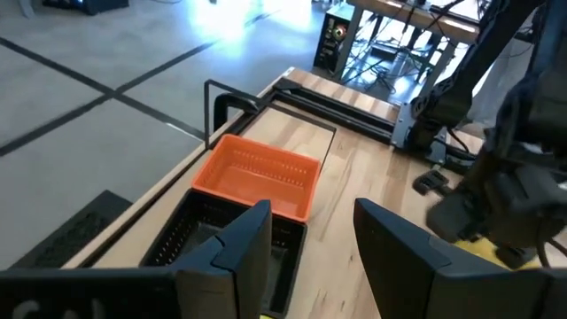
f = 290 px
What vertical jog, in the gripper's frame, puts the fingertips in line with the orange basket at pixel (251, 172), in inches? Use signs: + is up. -4.6
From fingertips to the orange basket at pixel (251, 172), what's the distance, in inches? 14.1
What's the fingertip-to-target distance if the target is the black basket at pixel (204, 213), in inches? 11.6
